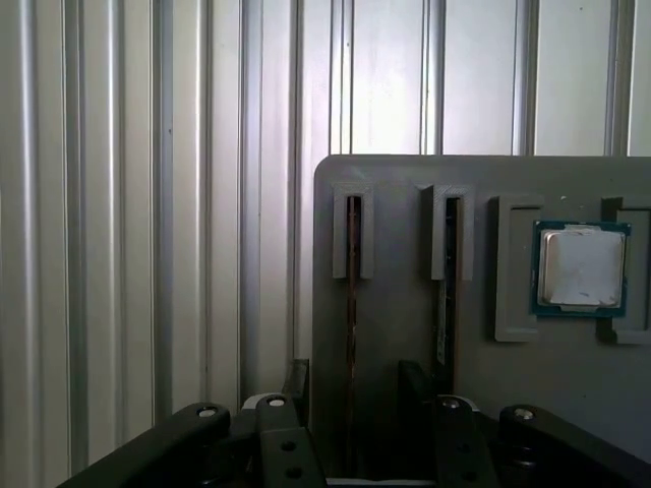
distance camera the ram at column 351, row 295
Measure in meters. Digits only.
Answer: 0.166
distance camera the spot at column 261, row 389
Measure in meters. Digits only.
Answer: 0.180
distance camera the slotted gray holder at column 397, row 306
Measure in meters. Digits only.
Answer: 0.169
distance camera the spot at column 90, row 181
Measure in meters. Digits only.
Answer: 0.179
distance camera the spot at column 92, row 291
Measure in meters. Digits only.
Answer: 0.181
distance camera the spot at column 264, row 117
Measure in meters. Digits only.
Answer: 0.175
